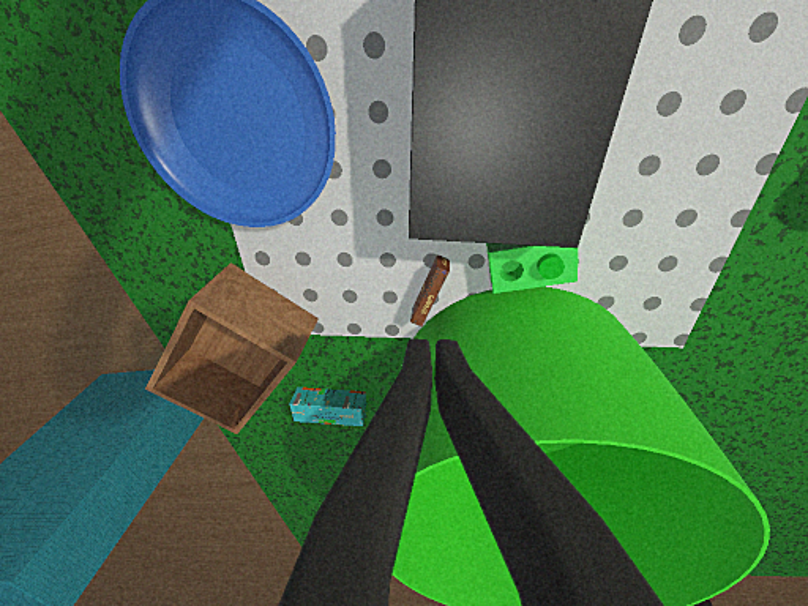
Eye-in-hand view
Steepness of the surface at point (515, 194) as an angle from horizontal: 0 degrees
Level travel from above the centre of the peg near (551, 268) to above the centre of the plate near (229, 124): 24.4 centimetres
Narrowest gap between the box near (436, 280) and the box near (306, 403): 12.3 centimetres
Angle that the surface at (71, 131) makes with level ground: 0 degrees
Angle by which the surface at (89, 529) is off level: 90 degrees
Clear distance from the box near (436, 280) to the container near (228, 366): 9.1 centimetres
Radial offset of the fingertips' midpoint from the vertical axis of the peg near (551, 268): 8.6 centimetres
